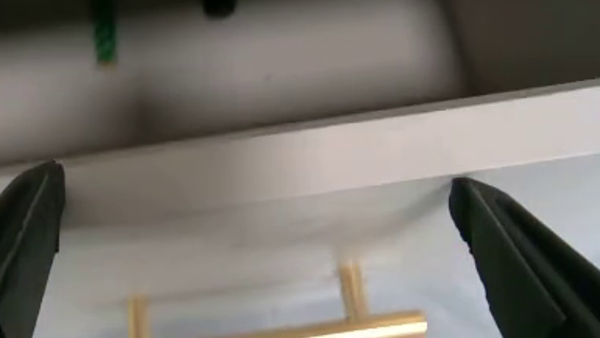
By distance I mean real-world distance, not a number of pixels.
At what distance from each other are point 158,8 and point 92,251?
276 millimetres

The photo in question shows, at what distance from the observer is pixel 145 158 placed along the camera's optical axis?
0.15 m

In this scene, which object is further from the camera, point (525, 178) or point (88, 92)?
point (88, 92)

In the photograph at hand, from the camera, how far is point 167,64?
0.38 m

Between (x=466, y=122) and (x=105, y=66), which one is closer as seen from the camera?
(x=466, y=122)

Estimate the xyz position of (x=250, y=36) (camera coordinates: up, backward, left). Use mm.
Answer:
(99, -390, 39)

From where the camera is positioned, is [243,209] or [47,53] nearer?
[243,209]

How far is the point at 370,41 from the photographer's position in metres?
0.39

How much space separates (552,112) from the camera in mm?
163

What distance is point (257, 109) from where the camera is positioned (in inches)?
14.57

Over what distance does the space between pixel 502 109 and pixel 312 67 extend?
0.23 meters

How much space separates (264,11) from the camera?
15.64 inches

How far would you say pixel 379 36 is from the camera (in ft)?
1.30

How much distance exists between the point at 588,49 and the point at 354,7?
19.5 centimetres

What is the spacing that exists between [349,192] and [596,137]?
0.07 meters

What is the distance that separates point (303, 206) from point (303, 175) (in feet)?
0.04

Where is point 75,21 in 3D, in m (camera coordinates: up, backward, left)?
(0.113, -0.376, 0.171)

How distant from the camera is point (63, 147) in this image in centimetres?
33.9

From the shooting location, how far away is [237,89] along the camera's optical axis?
0.38m

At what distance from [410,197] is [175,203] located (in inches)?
2.92

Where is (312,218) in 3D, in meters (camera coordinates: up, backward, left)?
(-0.017, -0.170, -0.004)
